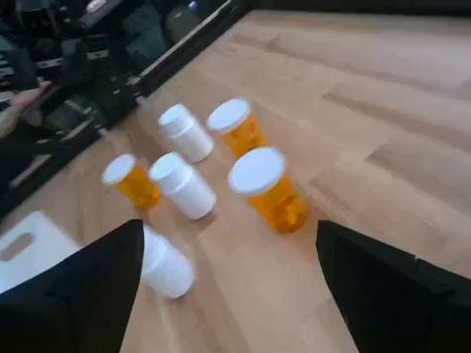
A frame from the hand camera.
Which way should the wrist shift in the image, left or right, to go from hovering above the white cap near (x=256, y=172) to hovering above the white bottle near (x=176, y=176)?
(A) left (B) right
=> A
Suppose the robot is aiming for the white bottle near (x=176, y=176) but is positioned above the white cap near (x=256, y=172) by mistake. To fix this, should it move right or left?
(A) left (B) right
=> A
